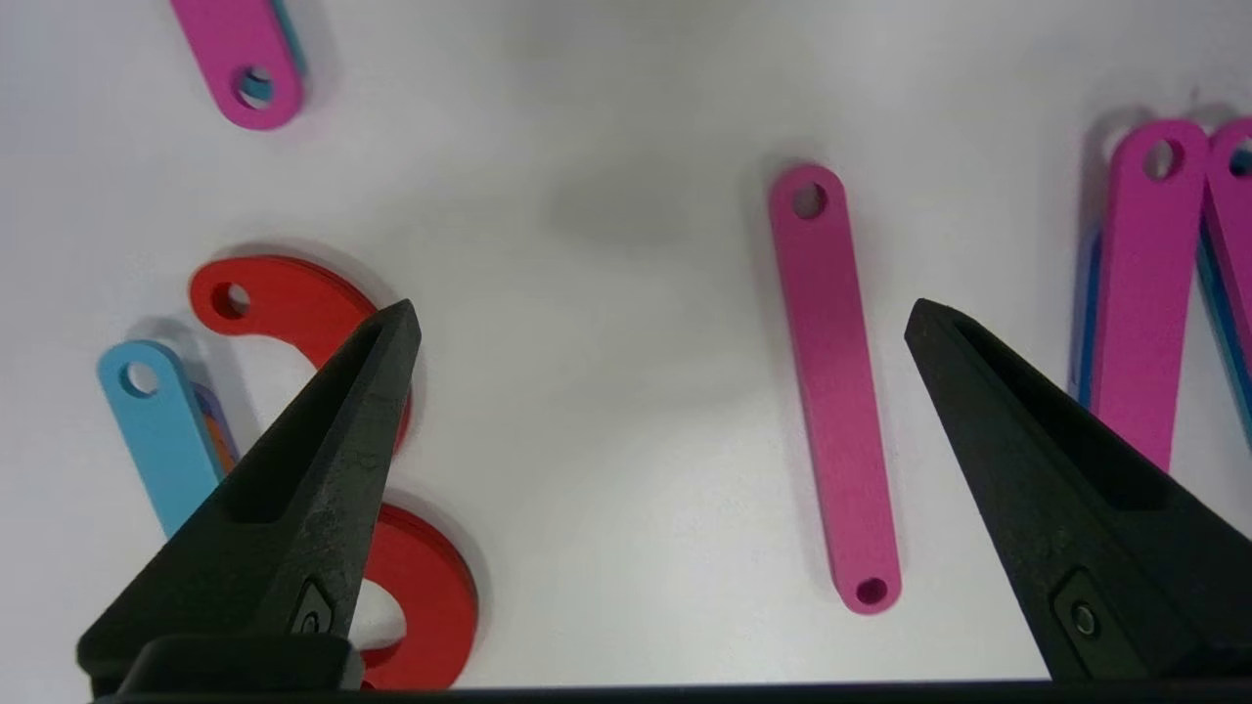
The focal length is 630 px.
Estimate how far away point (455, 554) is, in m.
0.18
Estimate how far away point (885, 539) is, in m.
0.18
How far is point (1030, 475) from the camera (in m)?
0.08
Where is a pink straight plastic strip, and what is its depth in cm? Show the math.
Pixel: (810, 238)
Edge pixels: (801, 395), (872, 383)
Span in pixels = sqrt((872 - 801)^2 + (395 - 383)^2) = 72 px
Physical span ≈ 1.9 cm
Distance from the camera = focal length * physical span / span in pixels = 630 * 1.9 / 72 = 16.6 cm
